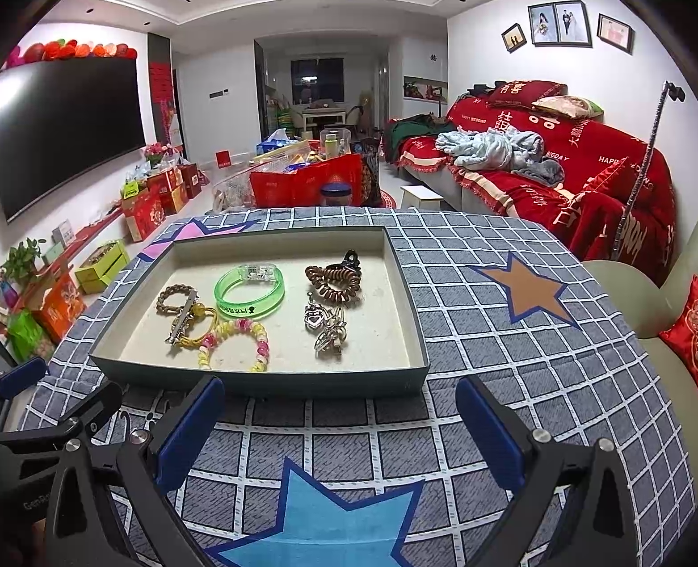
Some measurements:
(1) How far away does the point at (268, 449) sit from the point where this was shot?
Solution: Roughly 15.2 centimetres.
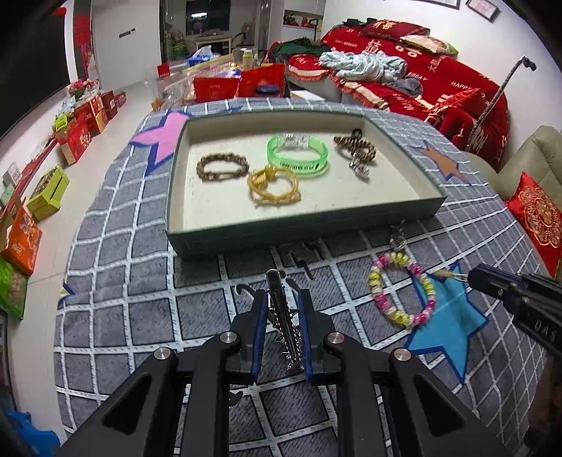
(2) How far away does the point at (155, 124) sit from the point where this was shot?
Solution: Roughly 30.6 centimetres.
